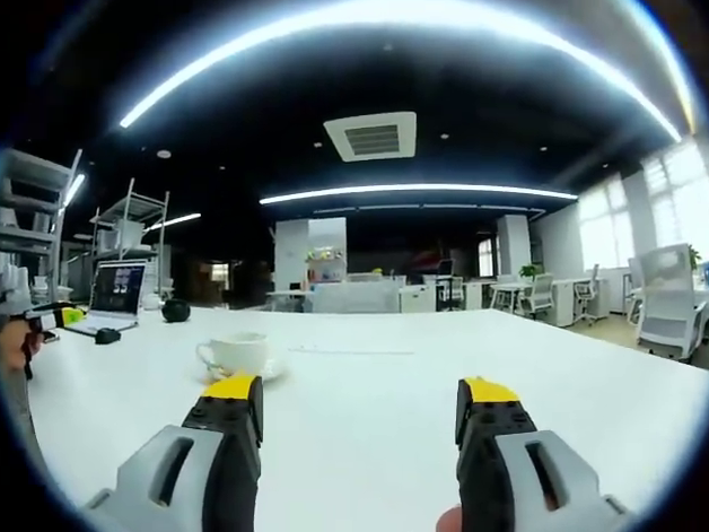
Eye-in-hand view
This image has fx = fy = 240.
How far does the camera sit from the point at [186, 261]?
470 cm.
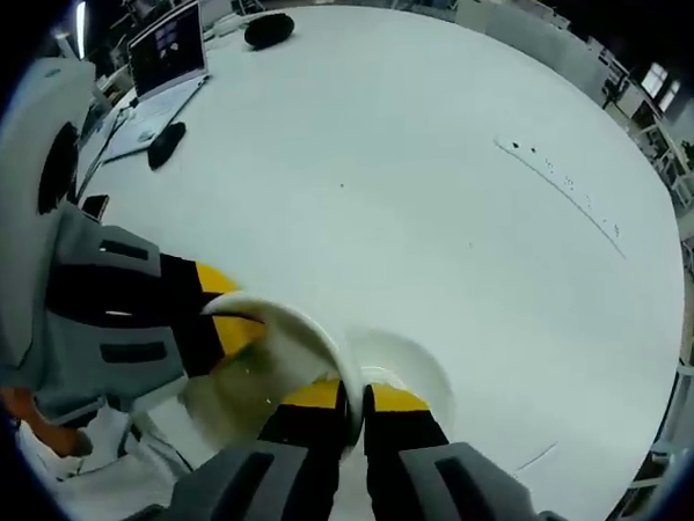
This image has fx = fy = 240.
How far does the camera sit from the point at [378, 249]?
23 cm.
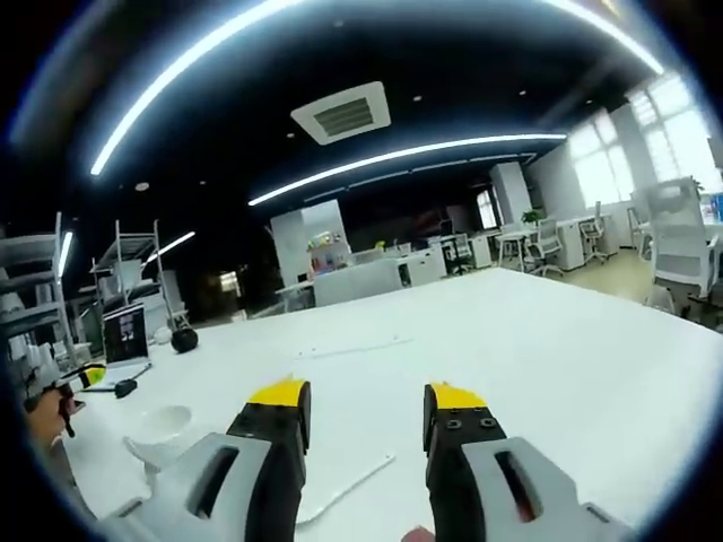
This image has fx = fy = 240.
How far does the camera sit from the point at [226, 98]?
144 cm.
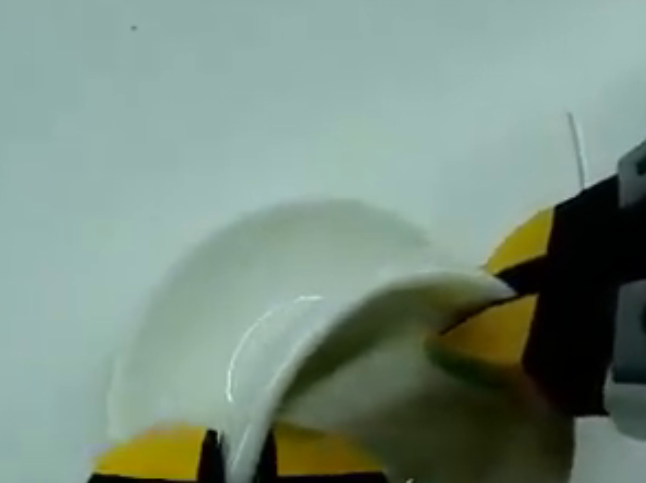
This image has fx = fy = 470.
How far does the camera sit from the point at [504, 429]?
12 cm.
